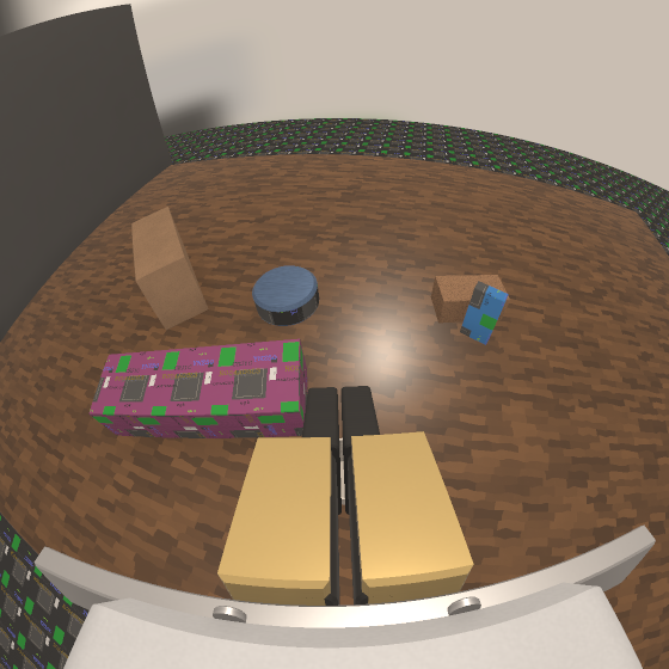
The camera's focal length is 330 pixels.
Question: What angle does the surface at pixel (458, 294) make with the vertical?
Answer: Approx. 89 deg

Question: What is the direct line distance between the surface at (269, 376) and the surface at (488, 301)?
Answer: Approx. 24.1 cm

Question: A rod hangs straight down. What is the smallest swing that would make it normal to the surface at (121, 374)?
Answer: Approx. 0 deg

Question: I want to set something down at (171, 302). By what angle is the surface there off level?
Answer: Approx. 90 deg

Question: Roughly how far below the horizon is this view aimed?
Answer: Approx. 51 deg

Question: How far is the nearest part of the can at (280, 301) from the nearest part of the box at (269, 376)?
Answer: Approx. 6.5 cm

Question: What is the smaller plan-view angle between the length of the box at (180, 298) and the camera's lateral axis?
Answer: Approx. 59 deg

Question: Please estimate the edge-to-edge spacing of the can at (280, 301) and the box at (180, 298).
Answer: Approx. 7.4 cm

